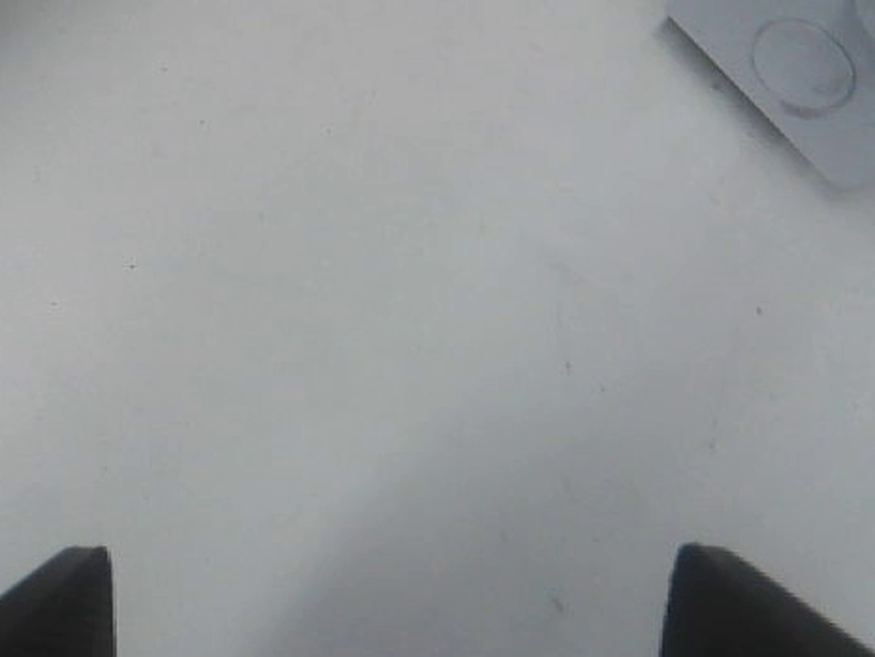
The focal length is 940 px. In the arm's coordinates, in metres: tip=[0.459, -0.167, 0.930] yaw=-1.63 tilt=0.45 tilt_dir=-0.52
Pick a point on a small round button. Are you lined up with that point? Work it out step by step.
Small round button: pixel (800, 63)
Spot straight below the gripper: (254, 486)
Gap right in the image ≈ 0.168 m
Gap up in the image ≈ 0.138 m
Image right, in the arm's axes = (cos(yaw), sin(yaw)) = (cos(-1.63), sin(-1.63)) = (-0.059, -0.998)
Image up, in the arm's axes = (-sin(yaw), cos(yaw)) = (0.998, -0.059)
Move = gap right × image right + gap up × image up = 0.168 × (-0.059, -0.998) + 0.138 × (0.998, -0.059) = (0.128, -0.176) m
Goal = tip + move = (0.459, -0.167) + (0.128, -0.176) = (0.587, -0.343) m
Distance to move = √(0.128² + (-0.176)²) = 0.218 m
Lined up (within 0.02 m)? 0.218 ≥ 0.02, so no
